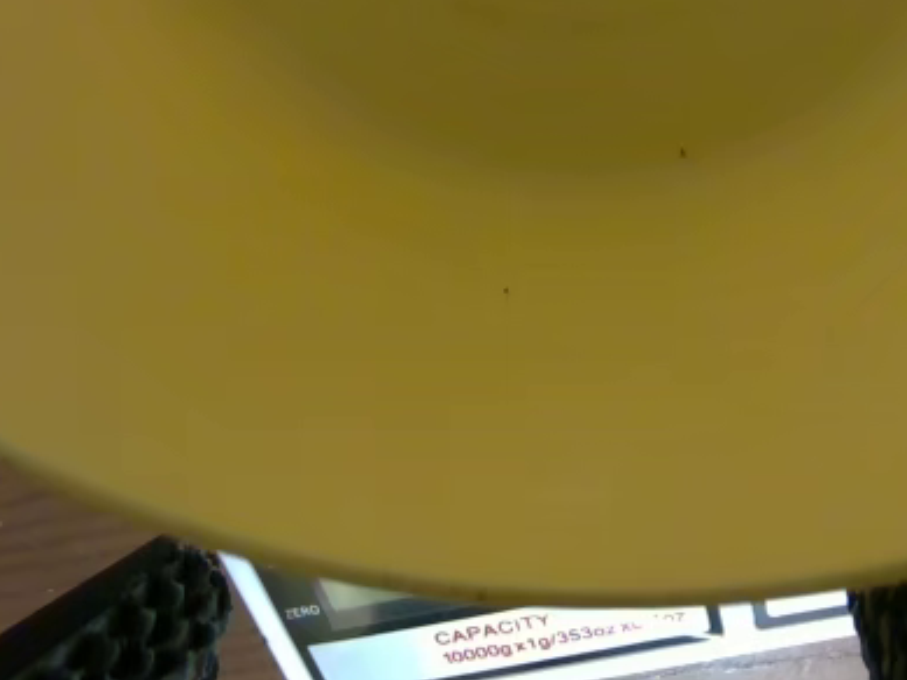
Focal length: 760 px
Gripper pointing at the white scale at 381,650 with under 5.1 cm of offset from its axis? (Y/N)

Y

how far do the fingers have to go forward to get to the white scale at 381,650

1.4 cm

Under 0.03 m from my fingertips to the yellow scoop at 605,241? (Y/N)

N

